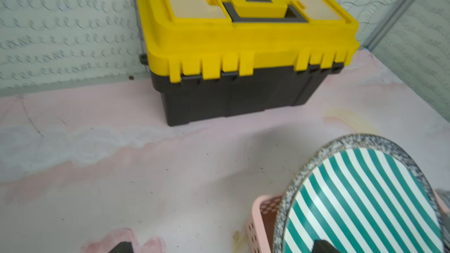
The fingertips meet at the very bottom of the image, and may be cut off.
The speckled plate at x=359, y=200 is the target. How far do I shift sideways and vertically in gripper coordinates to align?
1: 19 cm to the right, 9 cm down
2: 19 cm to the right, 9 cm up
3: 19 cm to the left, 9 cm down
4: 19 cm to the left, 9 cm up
1
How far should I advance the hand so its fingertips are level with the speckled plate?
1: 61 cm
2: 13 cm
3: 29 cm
2
